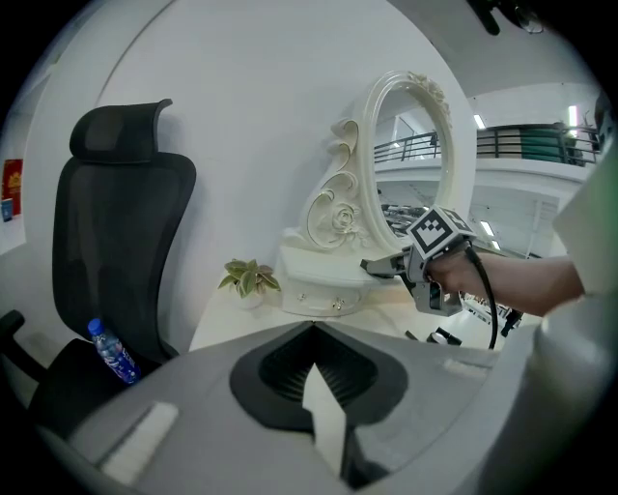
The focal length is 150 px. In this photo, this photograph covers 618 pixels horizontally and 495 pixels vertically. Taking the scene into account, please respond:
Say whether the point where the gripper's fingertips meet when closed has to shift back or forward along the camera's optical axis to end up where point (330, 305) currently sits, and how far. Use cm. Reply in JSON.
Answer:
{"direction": "forward", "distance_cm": 13.8}

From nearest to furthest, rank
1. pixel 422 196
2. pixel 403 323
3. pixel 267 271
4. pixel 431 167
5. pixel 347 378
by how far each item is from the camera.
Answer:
pixel 347 378 → pixel 267 271 → pixel 403 323 → pixel 431 167 → pixel 422 196

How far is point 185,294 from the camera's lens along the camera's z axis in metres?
0.341

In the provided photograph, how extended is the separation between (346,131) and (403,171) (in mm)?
3964

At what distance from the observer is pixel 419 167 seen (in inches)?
100.66

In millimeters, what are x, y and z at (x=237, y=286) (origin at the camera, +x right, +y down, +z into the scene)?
(-106, 54, 194)

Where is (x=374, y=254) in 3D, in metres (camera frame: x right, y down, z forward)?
(0.191, 0.016, 0.416)

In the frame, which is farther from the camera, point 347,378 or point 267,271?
point 267,271

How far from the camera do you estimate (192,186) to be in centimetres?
23.9

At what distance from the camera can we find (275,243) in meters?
0.375

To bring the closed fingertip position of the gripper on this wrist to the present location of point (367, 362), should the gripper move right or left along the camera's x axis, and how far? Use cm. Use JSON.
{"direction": "right", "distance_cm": 1.9}

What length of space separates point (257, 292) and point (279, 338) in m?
0.160

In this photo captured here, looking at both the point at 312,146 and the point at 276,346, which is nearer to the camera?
the point at 276,346

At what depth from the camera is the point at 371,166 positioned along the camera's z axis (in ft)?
1.009

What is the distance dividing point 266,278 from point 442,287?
27.2 cm

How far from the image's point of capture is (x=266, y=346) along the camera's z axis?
0.224 feet

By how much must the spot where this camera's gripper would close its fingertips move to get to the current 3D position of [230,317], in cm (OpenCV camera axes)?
(-13.1, 5.1, 8.5)

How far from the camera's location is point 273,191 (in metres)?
0.334

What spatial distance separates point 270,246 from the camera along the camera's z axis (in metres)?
0.373

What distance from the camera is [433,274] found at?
0.589ft

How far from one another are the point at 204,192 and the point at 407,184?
13.868 ft

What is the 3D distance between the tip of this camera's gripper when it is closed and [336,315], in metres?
0.184

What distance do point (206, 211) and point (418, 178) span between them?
3.843 metres

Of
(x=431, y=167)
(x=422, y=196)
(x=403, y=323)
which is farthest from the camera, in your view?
(x=422, y=196)

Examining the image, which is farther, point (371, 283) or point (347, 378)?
point (371, 283)

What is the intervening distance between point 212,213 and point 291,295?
0.938 feet

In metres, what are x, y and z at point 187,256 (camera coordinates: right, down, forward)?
(-0.328, 0.019, 0.322)
